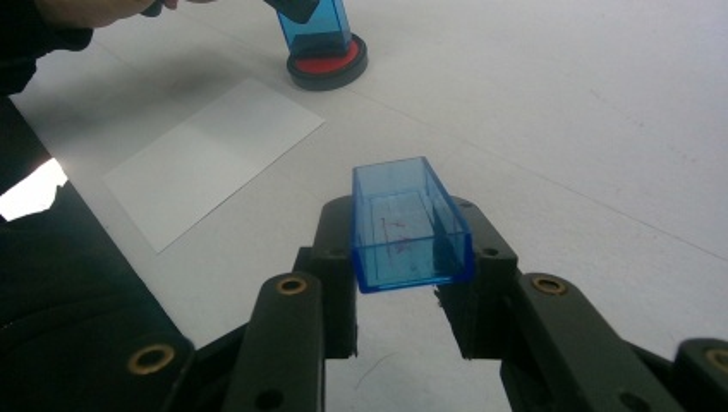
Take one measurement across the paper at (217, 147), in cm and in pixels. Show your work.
Actual size ≈ 14.5 cm
Edges: (130, 215), (284, 97)
Size in pixels = √((284 − 130)² + (215 − 97)²) = 194 px
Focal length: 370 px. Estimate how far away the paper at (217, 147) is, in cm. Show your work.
Distance = focal length × actual size / size in pixels = 370 × 14.5 / 194 = 27.7 cm
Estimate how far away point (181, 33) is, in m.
0.407
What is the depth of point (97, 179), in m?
0.287
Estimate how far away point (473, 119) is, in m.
0.255
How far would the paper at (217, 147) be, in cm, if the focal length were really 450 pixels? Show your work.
Distance = focal length × actual size / size in pixels = 450 × 14.5 / 194 = 33.6 cm
